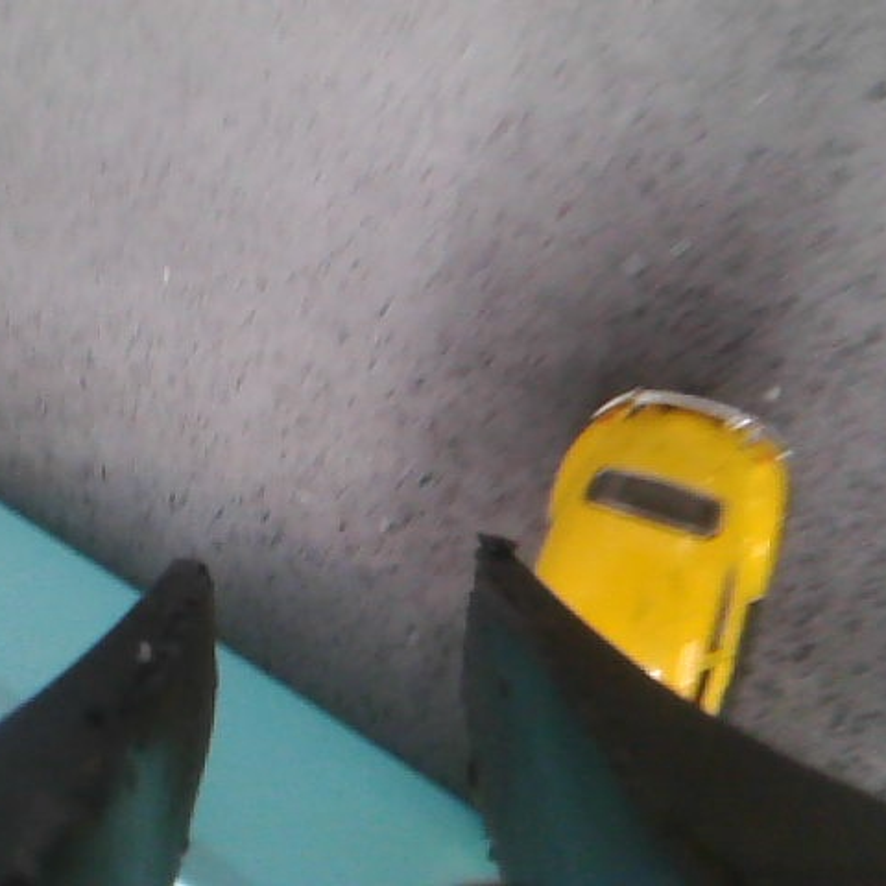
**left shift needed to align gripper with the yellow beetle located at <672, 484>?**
no

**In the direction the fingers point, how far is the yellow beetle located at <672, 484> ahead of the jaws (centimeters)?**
It's 6.3 cm.

